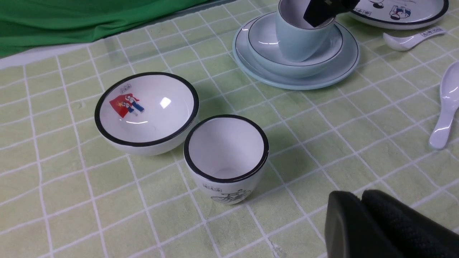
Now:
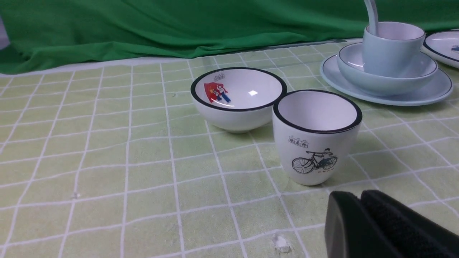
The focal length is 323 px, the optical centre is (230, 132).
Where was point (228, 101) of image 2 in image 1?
[142, 110]
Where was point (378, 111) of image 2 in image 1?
[291, 94]
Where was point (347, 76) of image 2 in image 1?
[259, 62]
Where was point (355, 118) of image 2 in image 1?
[262, 152]
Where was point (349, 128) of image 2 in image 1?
[257, 168]
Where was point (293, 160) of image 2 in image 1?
[211, 197]
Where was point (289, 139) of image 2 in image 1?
[204, 186]
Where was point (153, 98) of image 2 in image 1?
[57, 114]
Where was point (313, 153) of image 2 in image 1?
[228, 194]
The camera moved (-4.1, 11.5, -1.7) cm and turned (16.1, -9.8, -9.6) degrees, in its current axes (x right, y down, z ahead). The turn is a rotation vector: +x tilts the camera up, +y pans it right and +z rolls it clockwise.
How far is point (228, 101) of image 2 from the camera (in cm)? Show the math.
Same point in image 1: (142, 110)
Lens distortion: small
Without the rotation = (142, 110) rotated by (-16.1, 9.8, 9.6) degrees = (196, 191)
Parallax in y = 191 - 101 = 90 px
Pixels from centre = 191 - 132 = 59 px
Depth = (focal length * move down - pixels from centre * move ahead) / parallax = (323 * 11.5 - 59 * (-1.7)) / 90 = (3714.5 - (-100.3)) / 90 = 3814.8 / 90 = 42.4 cm
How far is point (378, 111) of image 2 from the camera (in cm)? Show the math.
Same point in image 1: (291, 94)
Lens distortion: small
Without the rotation = (291, 94) rotated by (-16.1, 9.8, 9.6) degrees = (350, 202)
Parallax in y = 202 - 111 = 91 px
Pixels from centre = 202 - 132 = 70 px
Depth = (focal length * move down - pixels from centre * move ahead) / parallax = (323 * 11.5 - 70 * (-1.7)) / 91 = (3714.5 - (-119)) / 91 = 3833.5 / 91 = 42.1 cm
